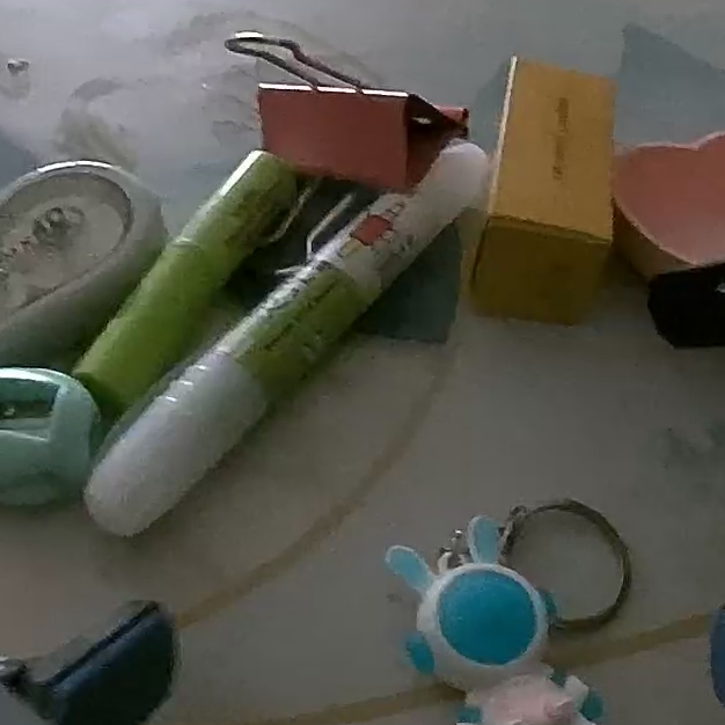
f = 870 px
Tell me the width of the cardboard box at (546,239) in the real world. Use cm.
Probably around 2.9 centimeters.

